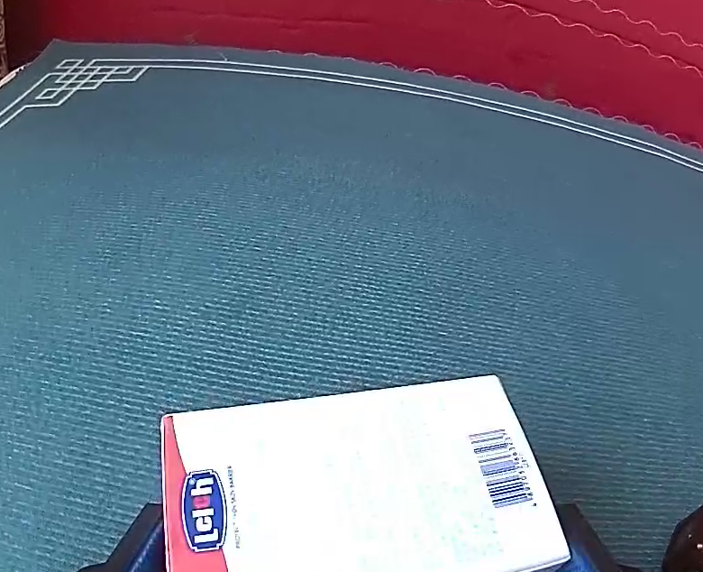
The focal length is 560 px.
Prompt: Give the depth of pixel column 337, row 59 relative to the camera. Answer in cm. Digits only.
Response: 37.9

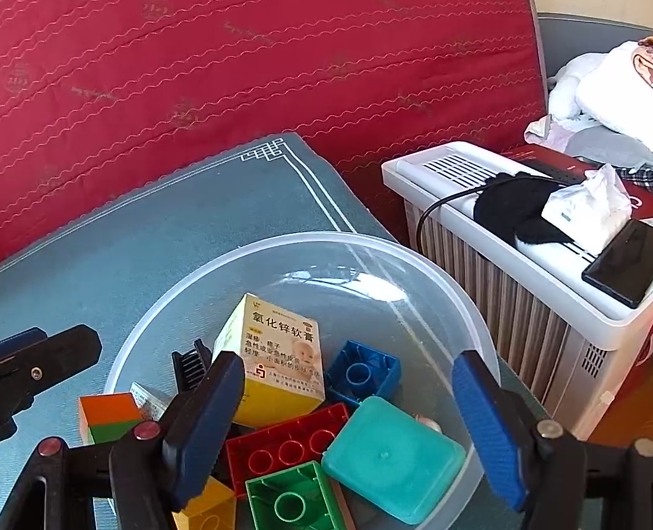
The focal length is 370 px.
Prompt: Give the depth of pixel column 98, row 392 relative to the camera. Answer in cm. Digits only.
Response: 23.2

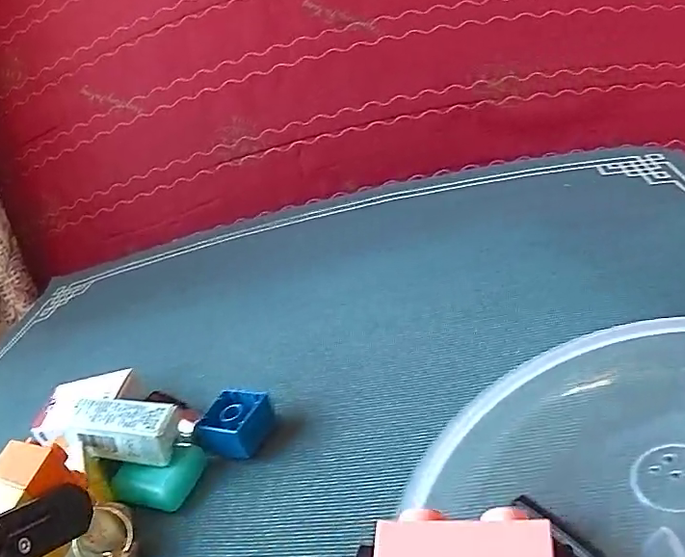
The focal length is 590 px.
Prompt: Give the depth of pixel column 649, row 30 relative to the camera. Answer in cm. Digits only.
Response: 59.7

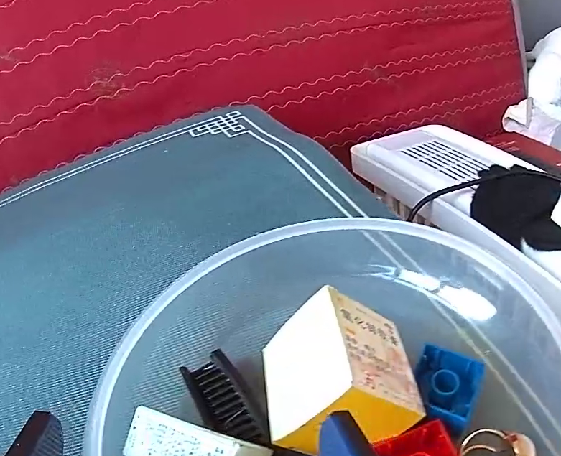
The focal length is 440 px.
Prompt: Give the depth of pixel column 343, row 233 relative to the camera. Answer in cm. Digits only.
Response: 25.1

